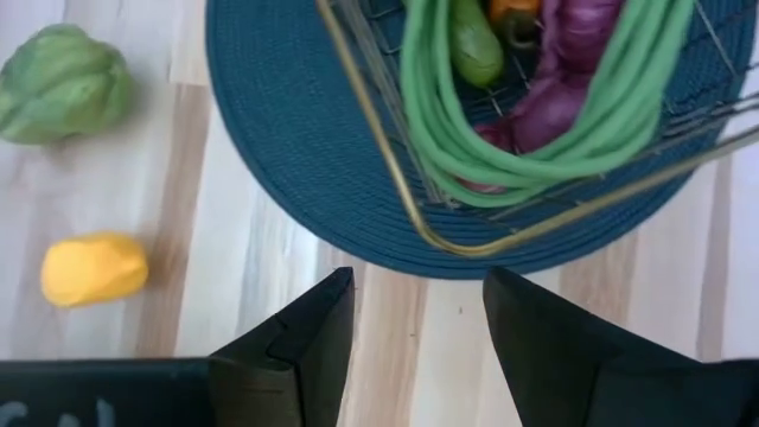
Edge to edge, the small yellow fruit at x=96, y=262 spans 4.4 centimeters.
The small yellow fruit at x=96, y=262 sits 24.4 centimeters from the camera.
